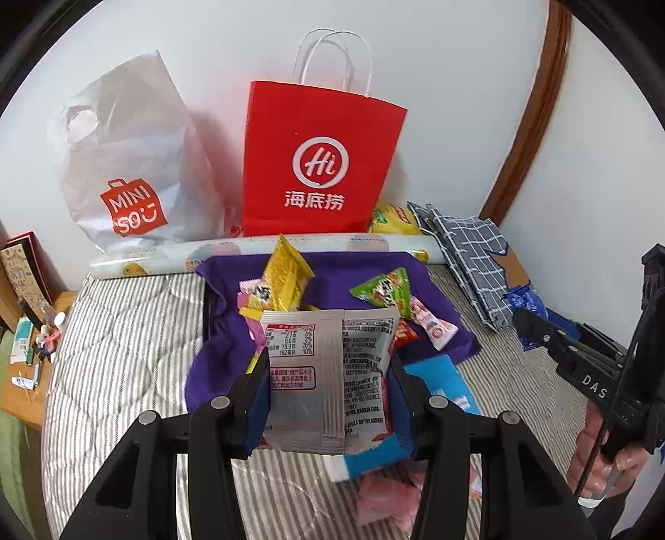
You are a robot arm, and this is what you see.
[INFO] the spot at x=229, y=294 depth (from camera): 32.0cm
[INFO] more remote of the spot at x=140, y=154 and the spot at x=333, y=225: the spot at x=333, y=225
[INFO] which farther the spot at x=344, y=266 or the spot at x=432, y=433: the spot at x=344, y=266
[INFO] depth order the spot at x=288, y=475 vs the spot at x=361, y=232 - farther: the spot at x=361, y=232
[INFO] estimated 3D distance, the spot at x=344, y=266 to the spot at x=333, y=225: 8.1cm
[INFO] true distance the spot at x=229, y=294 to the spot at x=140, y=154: 22.1cm
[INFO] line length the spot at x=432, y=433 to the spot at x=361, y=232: 42.1cm
